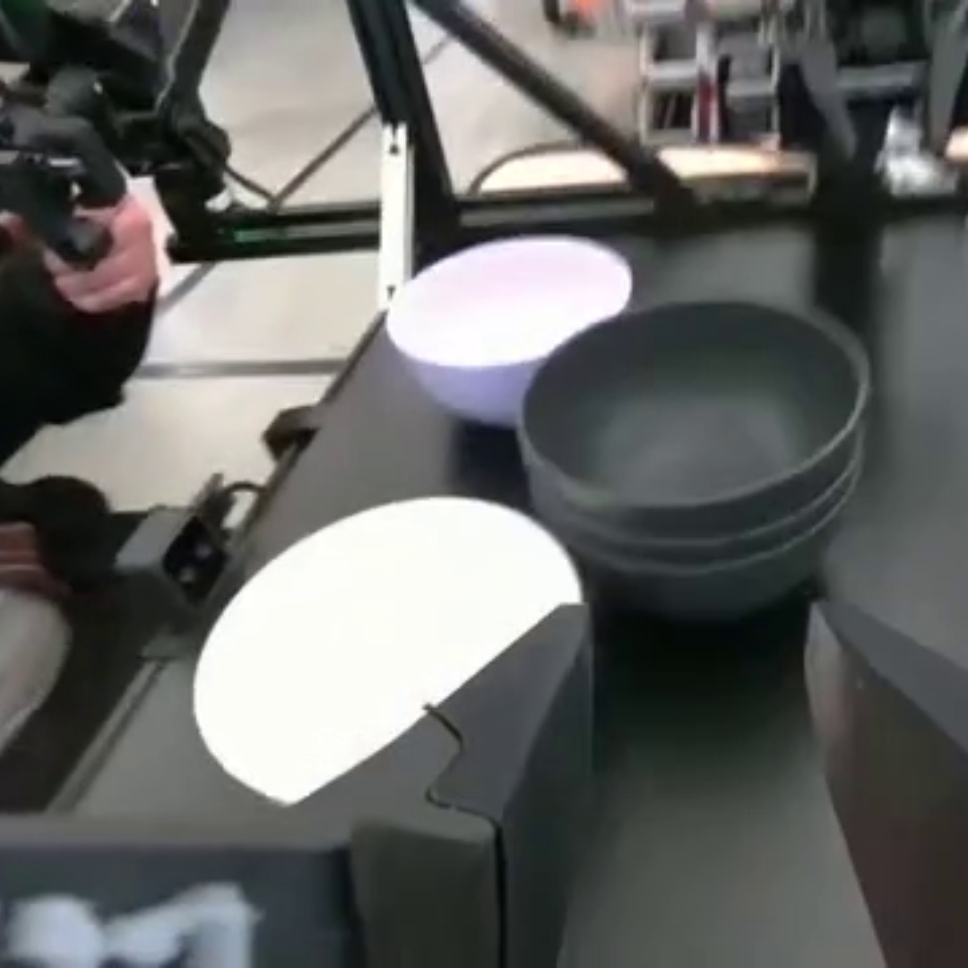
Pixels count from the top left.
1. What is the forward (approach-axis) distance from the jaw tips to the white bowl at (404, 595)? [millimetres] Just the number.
246
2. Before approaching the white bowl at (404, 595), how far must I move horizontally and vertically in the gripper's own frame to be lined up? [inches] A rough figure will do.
left 4, then down 5
